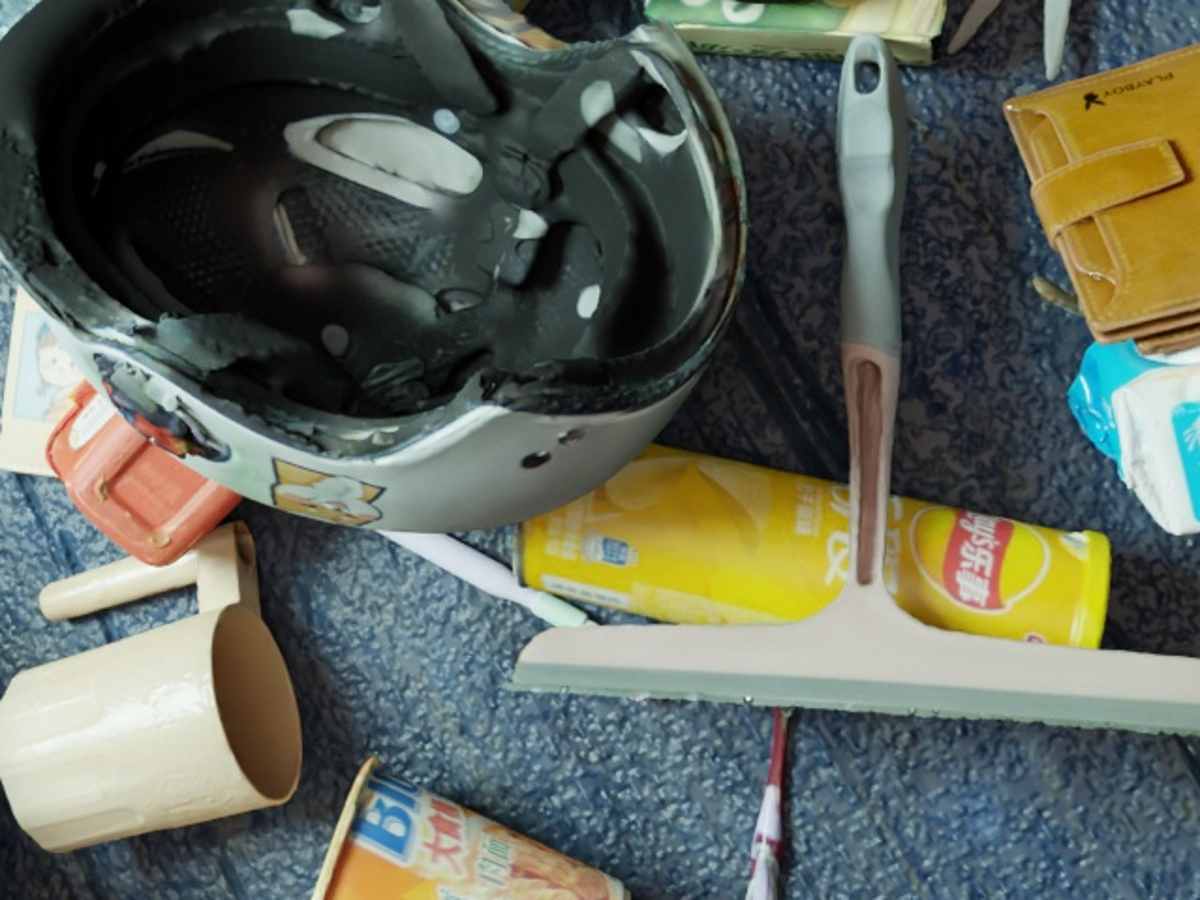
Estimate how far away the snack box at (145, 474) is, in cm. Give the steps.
Edges: (54, 428), (202, 538)
Actual span ≈ 7.7 cm
Span in pixels = √((202 - 54)² + (538 - 428)²) = 184 px
Focal length ≈ 1720 px
Distance = focal length × actual span / span in pixels = 1720 × 7.7 / 184 = 72.0 cm
